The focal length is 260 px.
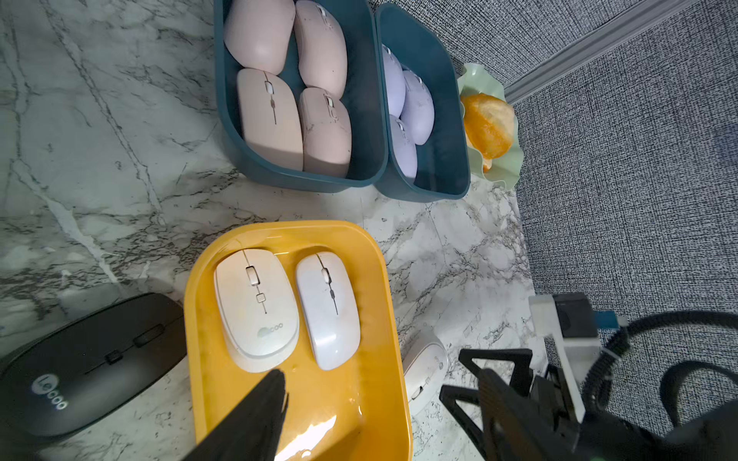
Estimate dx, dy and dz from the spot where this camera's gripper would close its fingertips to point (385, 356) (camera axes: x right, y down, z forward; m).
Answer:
(0.008, 0.063, 0.162)

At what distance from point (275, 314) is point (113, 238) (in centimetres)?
12.3

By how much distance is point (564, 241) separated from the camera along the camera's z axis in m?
0.61

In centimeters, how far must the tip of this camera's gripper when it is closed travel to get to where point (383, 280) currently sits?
15.8

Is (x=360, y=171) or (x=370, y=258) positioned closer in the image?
(x=370, y=258)

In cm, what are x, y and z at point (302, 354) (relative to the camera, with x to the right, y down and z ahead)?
(-7.3, 11.0, 25.3)

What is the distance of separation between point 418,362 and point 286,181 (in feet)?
0.85

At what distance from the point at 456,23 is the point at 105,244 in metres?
0.57

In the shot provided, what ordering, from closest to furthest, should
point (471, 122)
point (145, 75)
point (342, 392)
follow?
1. point (145, 75)
2. point (342, 392)
3. point (471, 122)

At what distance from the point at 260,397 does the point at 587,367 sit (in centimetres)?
23.7

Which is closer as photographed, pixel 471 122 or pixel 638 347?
pixel 471 122

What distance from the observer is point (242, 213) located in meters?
0.24

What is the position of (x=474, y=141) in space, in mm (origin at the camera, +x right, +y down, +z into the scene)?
(168, -150, 442)

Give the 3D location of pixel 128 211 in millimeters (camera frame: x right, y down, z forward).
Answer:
(-185, -16, 192)

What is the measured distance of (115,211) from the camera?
0.19 m

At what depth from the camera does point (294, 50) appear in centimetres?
29.5

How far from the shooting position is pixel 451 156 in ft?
1.28

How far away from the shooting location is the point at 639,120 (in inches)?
20.09

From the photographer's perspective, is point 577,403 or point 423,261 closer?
point 577,403

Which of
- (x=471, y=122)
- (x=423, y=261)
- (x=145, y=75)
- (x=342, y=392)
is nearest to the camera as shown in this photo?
(x=145, y=75)

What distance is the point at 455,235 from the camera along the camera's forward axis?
44.3cm

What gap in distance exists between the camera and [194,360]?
6.07 inches

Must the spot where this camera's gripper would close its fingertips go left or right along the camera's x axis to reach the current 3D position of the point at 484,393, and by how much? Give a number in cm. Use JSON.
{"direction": "right", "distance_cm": 3.6}

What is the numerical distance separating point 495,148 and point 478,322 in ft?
0.94

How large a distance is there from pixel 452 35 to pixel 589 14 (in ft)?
0.89

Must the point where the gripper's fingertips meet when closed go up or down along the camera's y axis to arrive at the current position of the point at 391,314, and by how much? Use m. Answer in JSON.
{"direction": "down", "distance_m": 0.021}

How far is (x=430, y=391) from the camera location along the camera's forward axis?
0.34 metres
